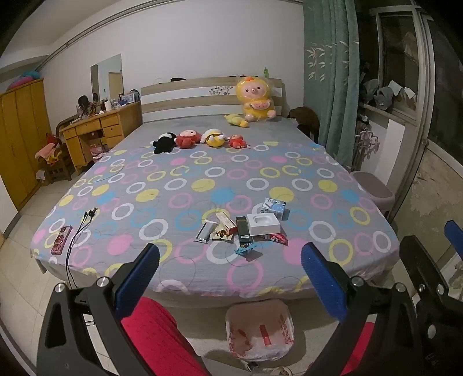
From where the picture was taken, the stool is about 767mm away.
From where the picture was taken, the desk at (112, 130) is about 1648mm away.
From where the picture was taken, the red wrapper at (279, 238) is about 524mm away.
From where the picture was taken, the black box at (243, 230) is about 567mm away.
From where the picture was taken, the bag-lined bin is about 621mm away.
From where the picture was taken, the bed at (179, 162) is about 1019mm away.
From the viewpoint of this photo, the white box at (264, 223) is 538mm away.
